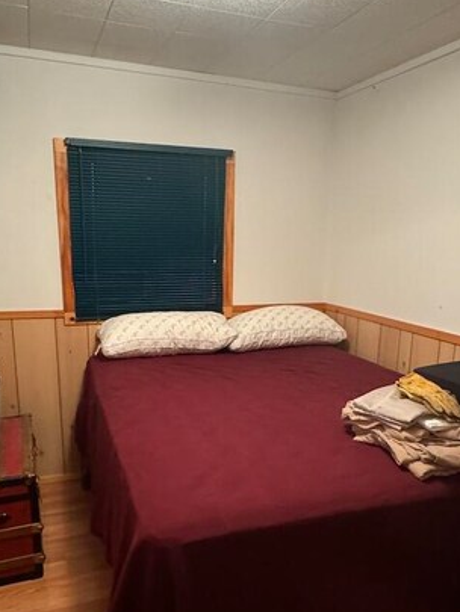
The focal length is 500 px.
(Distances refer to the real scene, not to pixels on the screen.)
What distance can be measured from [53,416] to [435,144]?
2.53 meters

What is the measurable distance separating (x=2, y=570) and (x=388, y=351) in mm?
2194

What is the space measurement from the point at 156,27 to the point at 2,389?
2.01m

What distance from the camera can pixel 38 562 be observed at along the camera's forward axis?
2022 mm

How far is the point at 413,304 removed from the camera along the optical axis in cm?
266

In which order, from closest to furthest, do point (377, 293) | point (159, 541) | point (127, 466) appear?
point (159, 541), point (127, 466), point (377, 293)

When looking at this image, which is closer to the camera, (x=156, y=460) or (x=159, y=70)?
(x=156, y=460)

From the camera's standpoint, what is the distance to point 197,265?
10.4ft

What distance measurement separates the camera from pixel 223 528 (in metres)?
1.13

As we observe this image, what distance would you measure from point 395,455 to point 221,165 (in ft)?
7.21

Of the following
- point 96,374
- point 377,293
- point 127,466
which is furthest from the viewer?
point 377,293

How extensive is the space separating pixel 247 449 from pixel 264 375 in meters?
0.88

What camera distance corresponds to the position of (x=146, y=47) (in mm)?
2679

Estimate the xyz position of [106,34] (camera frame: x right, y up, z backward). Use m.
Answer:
(-0.58, 1.25, -2.51)

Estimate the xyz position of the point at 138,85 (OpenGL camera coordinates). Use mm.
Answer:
(-506, 1201, -2949)

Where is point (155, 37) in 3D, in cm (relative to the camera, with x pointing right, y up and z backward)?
(-35, 125, -254)

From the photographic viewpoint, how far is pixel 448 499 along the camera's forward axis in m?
1.33

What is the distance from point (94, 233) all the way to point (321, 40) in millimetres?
1534

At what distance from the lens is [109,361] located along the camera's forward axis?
8.63 ft

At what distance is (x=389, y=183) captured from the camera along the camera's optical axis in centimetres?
288

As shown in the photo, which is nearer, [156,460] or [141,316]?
[156,460]

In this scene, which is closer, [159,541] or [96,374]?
[159,541]

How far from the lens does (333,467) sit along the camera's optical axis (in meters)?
1.43
